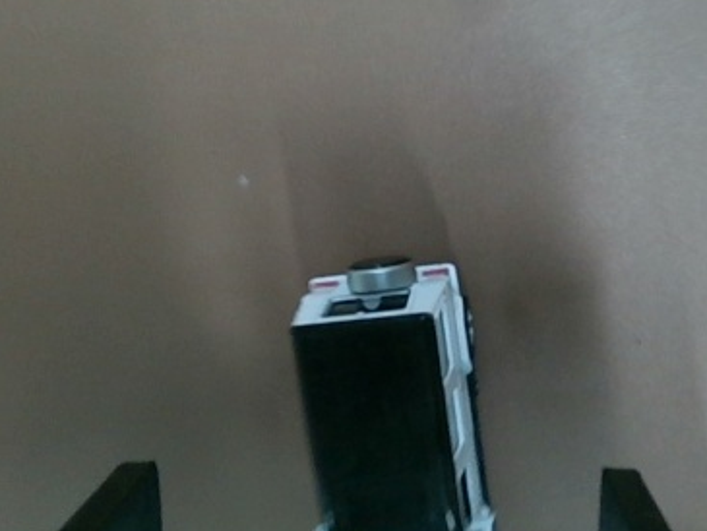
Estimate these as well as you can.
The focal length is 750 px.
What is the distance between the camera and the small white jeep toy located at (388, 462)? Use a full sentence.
In this image, the depth of the small white jeep toy located at (388, 462) is roughly 0.213 m.
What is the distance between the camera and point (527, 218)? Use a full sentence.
In this image, the depth of point (527, 218) is roughly 0.248 m.
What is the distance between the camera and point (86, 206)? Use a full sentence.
In this image, the depth of point (86, 206) is roughly 0.280 m.
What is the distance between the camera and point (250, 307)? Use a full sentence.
In this image, the depth of point (250, 307) is roughly 0.274 m.
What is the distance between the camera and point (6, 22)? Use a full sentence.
In this image, the depth of point (6, 22) is roughly 0.272 m.
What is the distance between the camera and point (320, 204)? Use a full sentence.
In this image, the depth of point (320, 204) is roughly 0.262 m.
